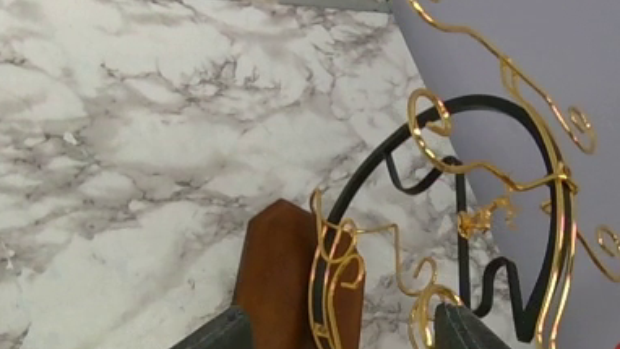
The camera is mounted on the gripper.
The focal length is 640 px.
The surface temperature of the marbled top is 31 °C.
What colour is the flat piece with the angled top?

Reddish brown

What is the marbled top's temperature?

The marbled top's temperature is 31 °C.

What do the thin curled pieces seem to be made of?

They seem to be made of shiny metal wire.

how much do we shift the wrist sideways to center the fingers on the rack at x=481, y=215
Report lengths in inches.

3.5 in right

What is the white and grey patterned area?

A marble-patterned surface

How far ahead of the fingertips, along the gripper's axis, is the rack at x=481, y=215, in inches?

~9.0 in

